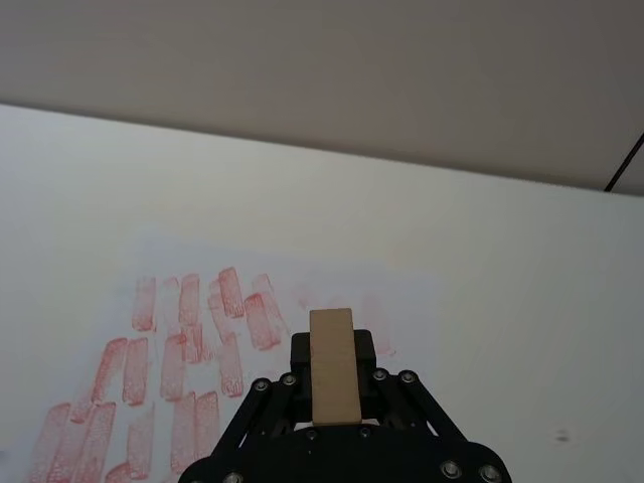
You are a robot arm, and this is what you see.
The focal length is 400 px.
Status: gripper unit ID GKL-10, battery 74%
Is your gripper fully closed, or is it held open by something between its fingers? It is held partly open by something between its fingers.
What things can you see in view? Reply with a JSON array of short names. ["black gripper", "tan rectangular block", "paper with red marks", "white surface", "grey wall", "thin black cord or rod"]
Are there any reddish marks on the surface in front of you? Yes, there are many reddish marks on it.
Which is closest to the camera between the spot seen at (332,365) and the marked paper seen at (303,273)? the spot seen at (332,365)
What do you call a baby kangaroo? A baby kangaroo is called a joey.
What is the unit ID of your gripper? The gripper's unit ID is GKL-10.
